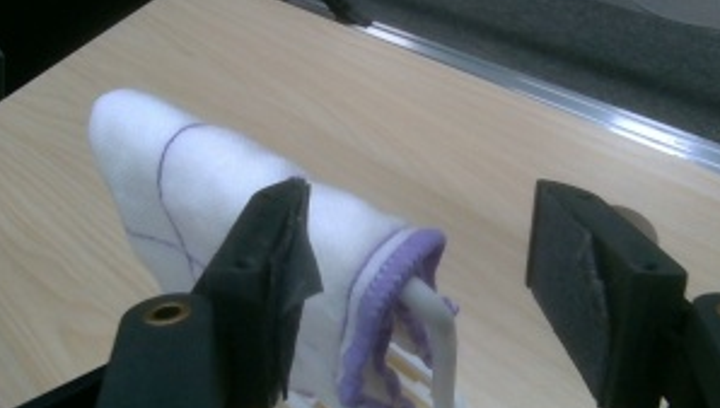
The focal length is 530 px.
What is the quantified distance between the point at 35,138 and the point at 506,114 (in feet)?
1.392

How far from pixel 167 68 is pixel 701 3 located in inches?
56.53

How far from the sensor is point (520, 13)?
1.438 meters

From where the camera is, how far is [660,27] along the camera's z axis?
1.322 m

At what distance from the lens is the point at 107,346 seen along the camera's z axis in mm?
354

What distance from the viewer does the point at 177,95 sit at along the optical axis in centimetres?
49.4

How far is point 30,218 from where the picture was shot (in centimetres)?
43.1

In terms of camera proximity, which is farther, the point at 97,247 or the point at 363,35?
the point at 363,35

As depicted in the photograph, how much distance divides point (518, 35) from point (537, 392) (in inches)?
50.03

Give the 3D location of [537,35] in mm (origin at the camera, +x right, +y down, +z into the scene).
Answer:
(476, -453, 1376)

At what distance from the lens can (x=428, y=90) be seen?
0.445 m

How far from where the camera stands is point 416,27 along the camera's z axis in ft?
4.848

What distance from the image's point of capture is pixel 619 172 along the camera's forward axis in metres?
0.369

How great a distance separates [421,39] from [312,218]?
136.7 cm

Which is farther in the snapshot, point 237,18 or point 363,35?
point 237,18

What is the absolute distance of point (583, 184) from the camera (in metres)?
0.368

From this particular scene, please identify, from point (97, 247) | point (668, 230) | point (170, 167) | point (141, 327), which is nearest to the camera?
point (141, 327)

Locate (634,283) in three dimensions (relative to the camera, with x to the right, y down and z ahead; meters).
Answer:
(0.036, 0.011, 0.069)

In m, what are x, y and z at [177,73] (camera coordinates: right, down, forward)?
(-0.178, -0.128, 0.512)

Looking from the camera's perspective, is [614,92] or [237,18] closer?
[237,18]

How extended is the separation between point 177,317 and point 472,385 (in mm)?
268

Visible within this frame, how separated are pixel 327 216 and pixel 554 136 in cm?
30.7

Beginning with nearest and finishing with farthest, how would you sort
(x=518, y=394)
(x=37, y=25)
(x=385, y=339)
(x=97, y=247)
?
(x=385, y=339) → (x=518, y=394) → (x=97, y=247) → (x=37, y=25)
